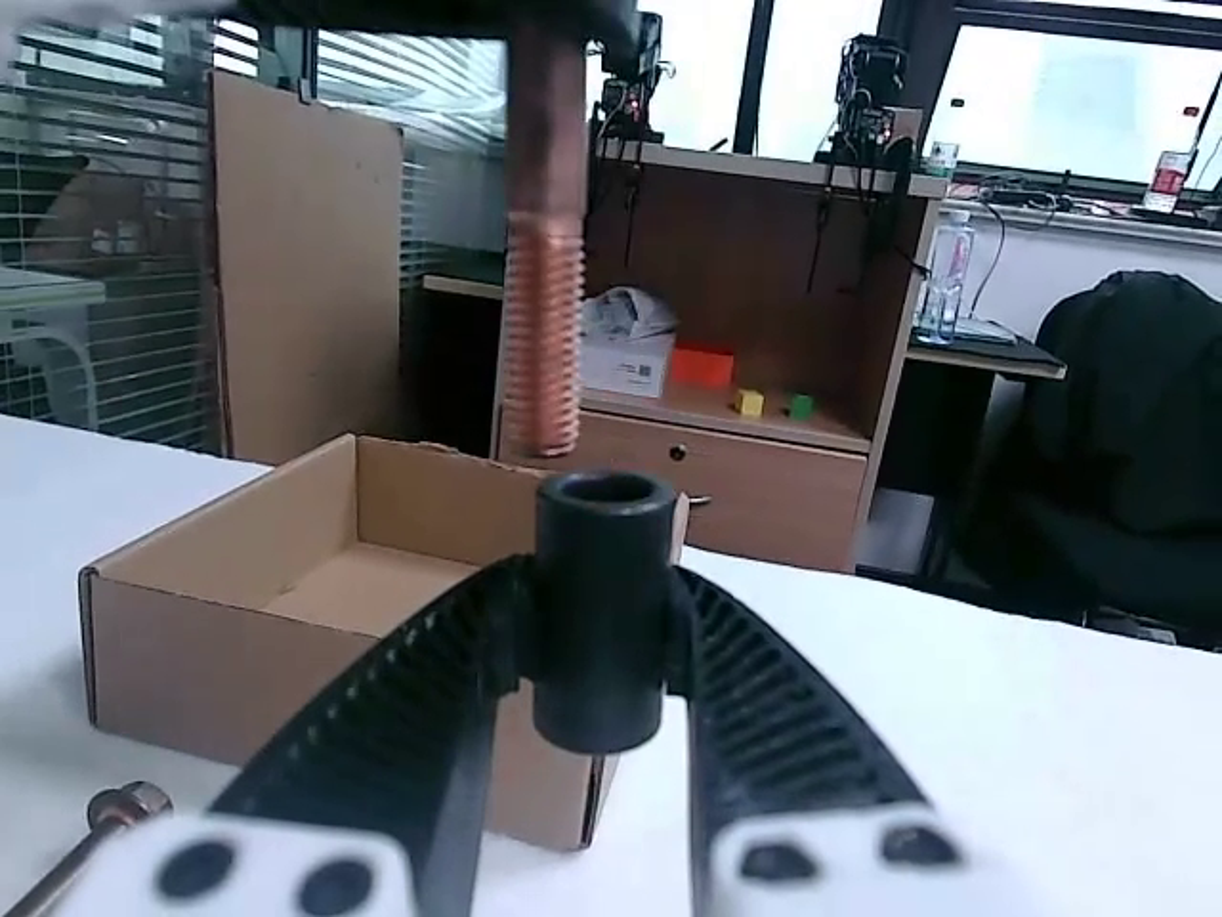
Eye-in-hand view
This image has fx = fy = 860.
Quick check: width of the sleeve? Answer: ~20 mm
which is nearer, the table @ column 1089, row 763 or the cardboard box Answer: The cardboard box
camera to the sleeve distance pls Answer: ~122 mm
